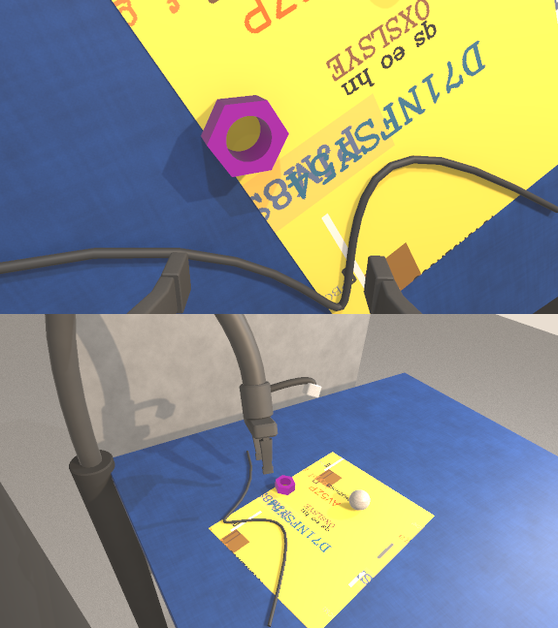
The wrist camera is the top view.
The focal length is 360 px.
| line length the spot at pixel (499, 171) to the spot at pixel (130, 185) (millimeters) | 277 |
| lens-to-spot at pixel (499, 171) distance (millimeters) | 292 |
| the nut at (264, 144) camera distance (millimeters) | 200 |
| the spot at pixel (415, 191) rearward offset from the spot at pixel (212, 17) (millimeters) | 84 |
| range to the spot at pixel (207, 30) (millimeters) | 184 |
| true distance the spot at pixel (207, 30) to the spot at pixel (415, 163) (millimeters) | 164 |
| depth reading for the spot at pixel (415, 163) (millimeters) | 253 |
